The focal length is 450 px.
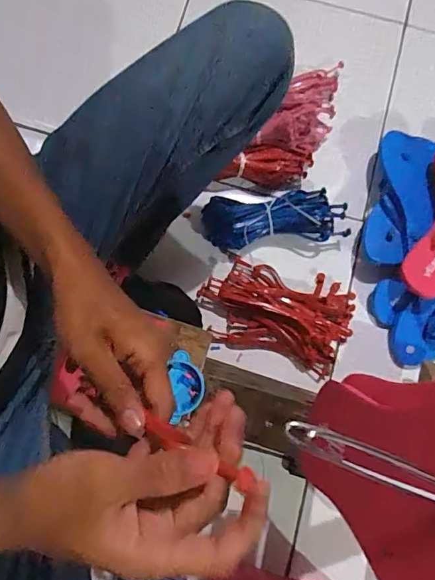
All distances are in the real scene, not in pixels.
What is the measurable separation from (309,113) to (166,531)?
0.63 m

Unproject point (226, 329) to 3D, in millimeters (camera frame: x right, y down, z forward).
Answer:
(12, 61, 717)

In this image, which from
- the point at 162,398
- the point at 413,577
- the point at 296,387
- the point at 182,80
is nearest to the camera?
the point at 413,577

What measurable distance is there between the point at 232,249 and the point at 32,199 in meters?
0.43

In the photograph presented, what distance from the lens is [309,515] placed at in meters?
0.68

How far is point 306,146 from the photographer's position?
711 mm

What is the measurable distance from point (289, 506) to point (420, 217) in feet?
1.55

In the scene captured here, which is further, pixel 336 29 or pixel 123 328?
pixel 336 29

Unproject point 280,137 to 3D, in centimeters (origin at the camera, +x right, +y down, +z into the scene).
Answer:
(9.6, -23.8, 69.4)

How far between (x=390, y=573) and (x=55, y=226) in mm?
294

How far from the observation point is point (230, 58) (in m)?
0.44

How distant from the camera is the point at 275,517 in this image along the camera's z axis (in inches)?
26.68

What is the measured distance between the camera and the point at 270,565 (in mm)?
671

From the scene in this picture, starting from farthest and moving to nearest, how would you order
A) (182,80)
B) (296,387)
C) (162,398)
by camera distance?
(296,387) > (182,80) > (162,398)

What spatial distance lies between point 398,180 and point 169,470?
0.64 metres

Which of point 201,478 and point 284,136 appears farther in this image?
point 284,136

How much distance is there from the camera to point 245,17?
0.42 metres

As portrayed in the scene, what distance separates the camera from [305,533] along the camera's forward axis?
67.3cm

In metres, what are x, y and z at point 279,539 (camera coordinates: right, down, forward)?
(0.088, 0.361, 0.676)

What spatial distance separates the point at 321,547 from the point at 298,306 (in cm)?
34.7

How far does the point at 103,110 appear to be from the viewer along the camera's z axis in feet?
1.52

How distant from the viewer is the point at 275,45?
1.415 feet
